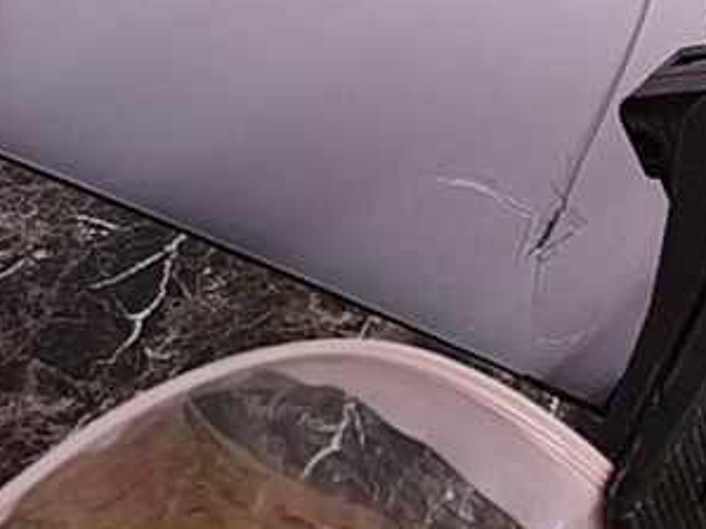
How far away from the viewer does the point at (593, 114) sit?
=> 0.623m
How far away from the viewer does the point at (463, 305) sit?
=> 0.731m
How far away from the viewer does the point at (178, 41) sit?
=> 0.687m
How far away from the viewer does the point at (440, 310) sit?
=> 0.741m
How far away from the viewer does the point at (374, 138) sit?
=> 0.682m
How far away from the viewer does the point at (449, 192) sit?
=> 0.686m
